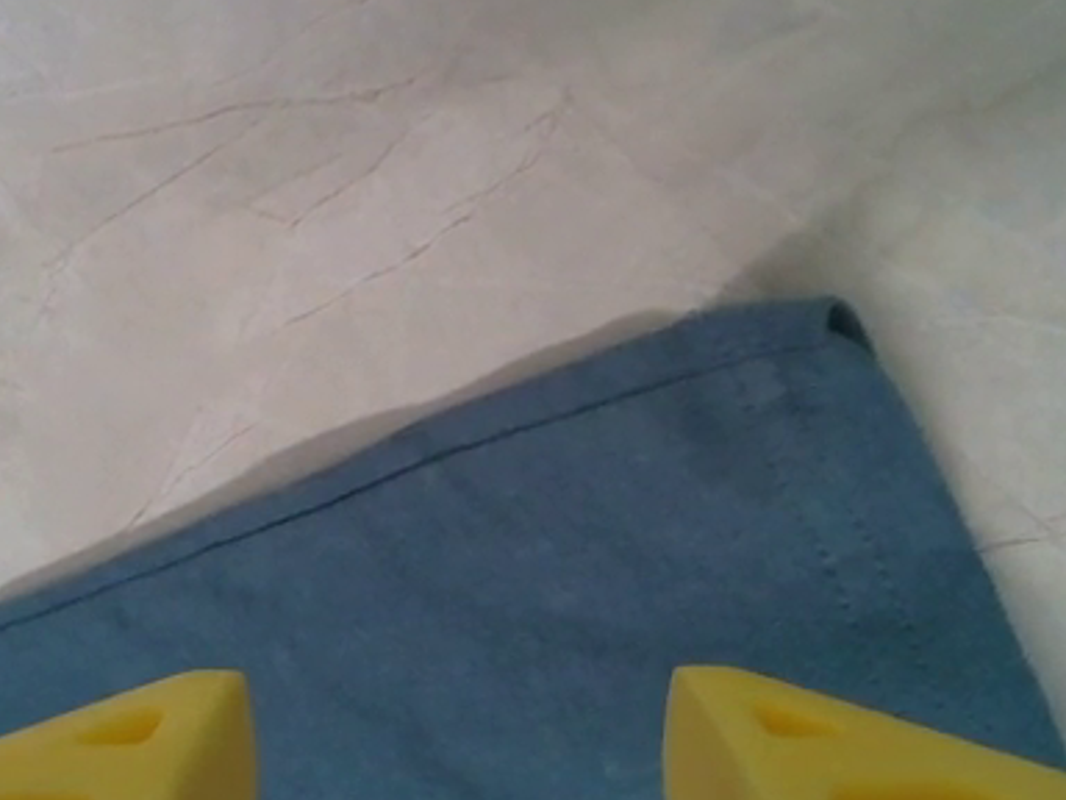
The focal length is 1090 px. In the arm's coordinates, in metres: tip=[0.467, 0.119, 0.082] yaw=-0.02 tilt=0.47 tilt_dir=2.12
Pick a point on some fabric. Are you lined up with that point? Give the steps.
Fabric: pixel (459, 615)
Going straight down, the gripper lands at: (576, 529)
Offset right in the image ≈ -0.018 m
Offset up in the image ≈ -0.014 m
Image right, in the arm's axes = (cos(yaw), sin(yaw)) = (cos(-0.02), sin(-0.02)) = (1.000, -0.020)
Image up, in the arm's axes = (-sin(yaw), cos(yaw)) = (0.020, 1.000)
Move = offset right × image right + offset up × image up = -0.018 × (1.000, -0.020) + (-0.014) × (0.020, 1.000) = (-0.018, -0.014) m
Target = tip + move = (0.467, 0.119) + (-0.018, -0.014) = (0.449, 0.105) m
Length of the move = √((-0.018)² + (-0.014)²) = 0.023 m
Lined up (within 0.02 m)? 0.023 ≥ 0.02, so no
